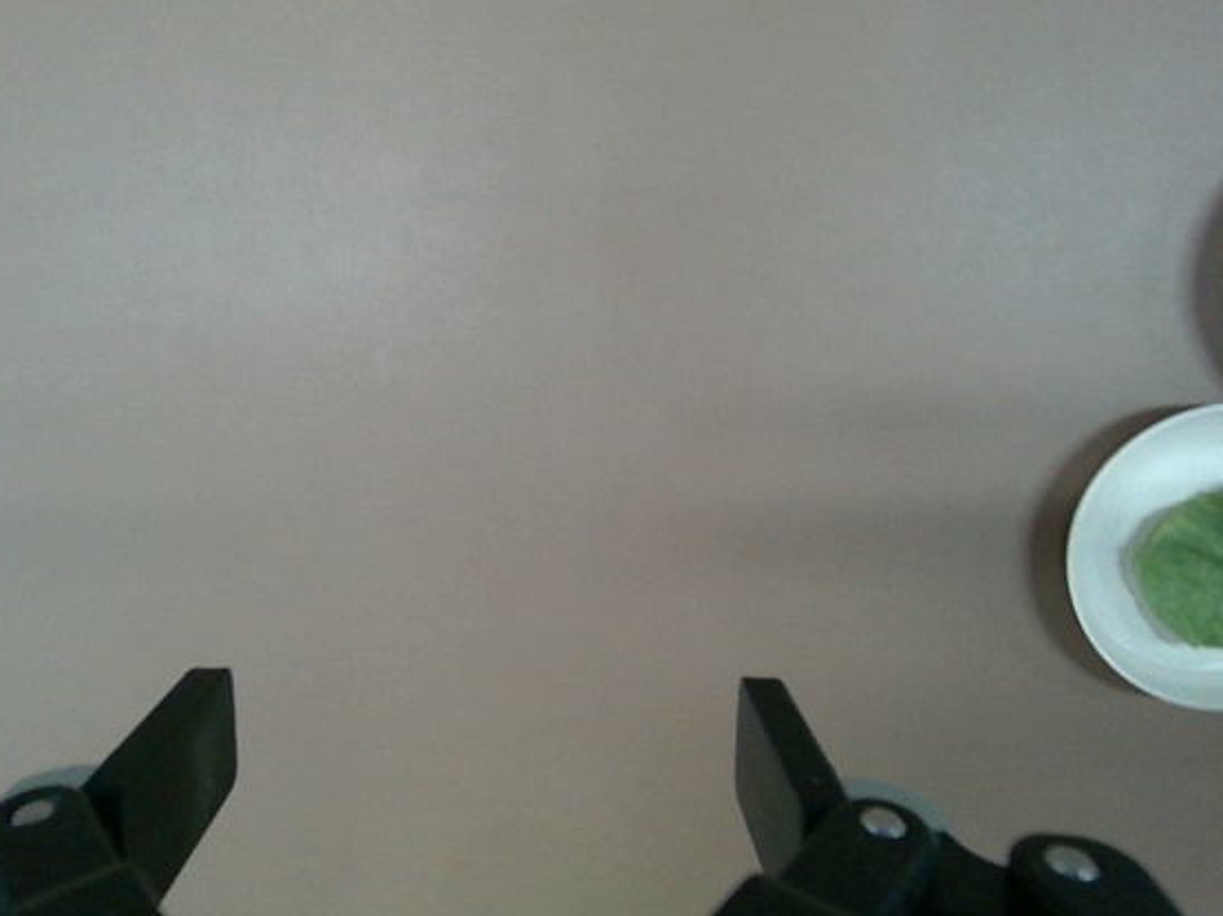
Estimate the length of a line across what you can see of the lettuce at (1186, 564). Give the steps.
Physical size ~ 9.2 cm
Edge pixels: (1186, 502), (1186, 643)
Size in pixels = 643 - 502 = 141 px
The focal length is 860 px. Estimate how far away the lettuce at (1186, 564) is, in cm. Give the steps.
Depth = focal length * physical size / size in pixels = 860 * 9.2 / 141 = 56.1 cm
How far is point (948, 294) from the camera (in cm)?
55.2
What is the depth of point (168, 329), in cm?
59.0
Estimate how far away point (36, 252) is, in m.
0.589
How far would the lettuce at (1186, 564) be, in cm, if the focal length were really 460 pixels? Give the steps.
Depth = focal length * physical size / size in pixels = 460 * 9.2 / 141 = 30.0 cm
